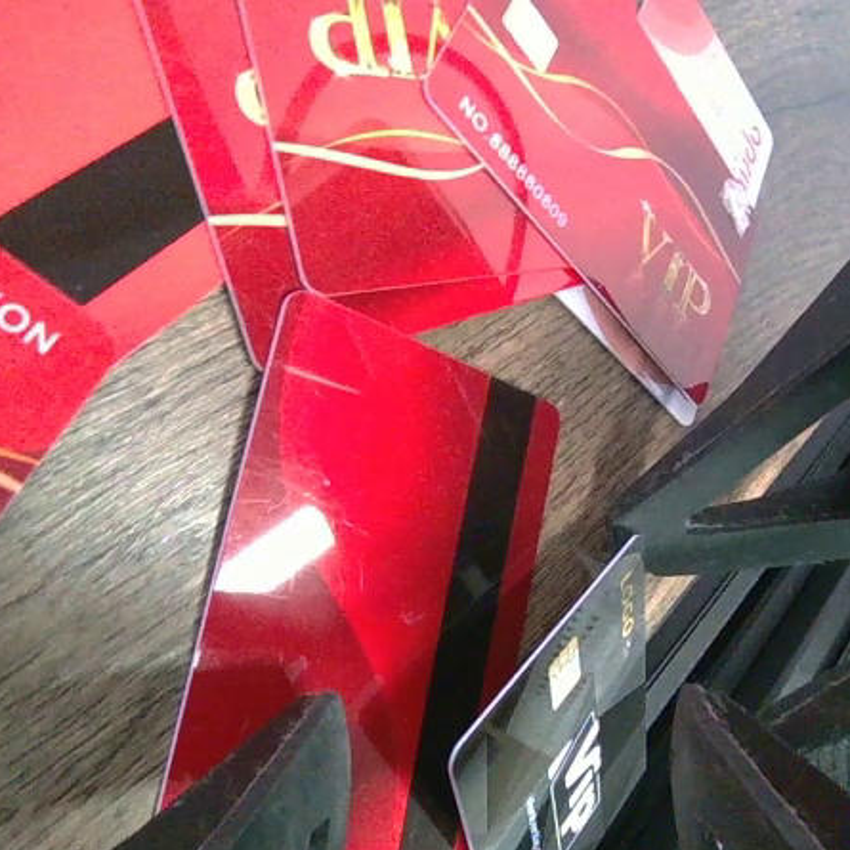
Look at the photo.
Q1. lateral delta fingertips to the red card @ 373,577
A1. It's 0.019 metres left.

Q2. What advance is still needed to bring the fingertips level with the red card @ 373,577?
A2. Roughly 0.016 metres.

